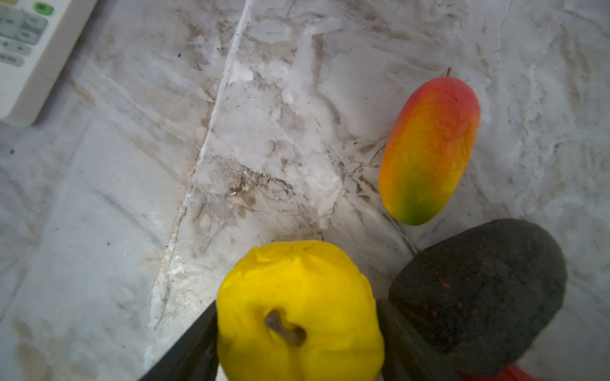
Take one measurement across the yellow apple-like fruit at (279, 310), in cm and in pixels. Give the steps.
Actual size ≈ 5.8 cm
Opposite edges: (217, 310), (376, 310)
Size in the image = 376 − 217 = 159 px
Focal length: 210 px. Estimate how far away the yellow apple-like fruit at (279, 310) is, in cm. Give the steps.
Distance = focal length × actual size / size in the image = 210 × 5.8 / 159 = 7.7 cm
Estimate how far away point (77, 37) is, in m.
0.152
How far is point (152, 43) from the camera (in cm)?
15.8
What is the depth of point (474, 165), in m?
0.149
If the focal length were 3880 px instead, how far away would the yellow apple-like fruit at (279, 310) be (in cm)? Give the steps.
Distance = focal length × actual size / size in the image = 3880 × 5.8 / 159 = 141.5 cm
